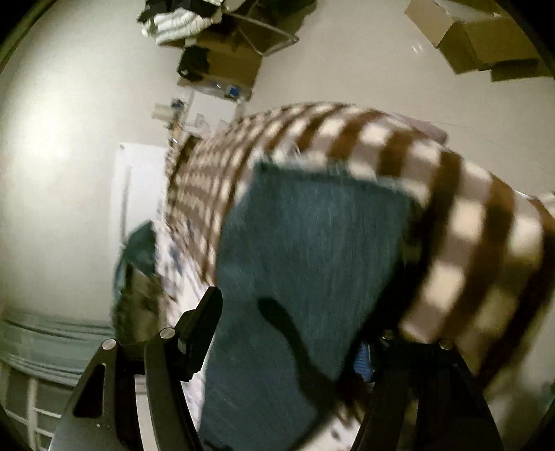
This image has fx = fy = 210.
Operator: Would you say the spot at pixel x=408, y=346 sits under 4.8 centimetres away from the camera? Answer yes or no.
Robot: no
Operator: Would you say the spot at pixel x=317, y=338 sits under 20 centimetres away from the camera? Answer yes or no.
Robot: yes
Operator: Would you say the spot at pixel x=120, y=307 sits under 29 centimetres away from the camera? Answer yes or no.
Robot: no
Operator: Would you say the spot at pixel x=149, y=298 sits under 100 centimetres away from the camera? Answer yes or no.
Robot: yes
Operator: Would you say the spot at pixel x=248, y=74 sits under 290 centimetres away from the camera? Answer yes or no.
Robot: yes
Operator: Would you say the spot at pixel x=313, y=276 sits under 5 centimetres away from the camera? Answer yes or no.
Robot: no
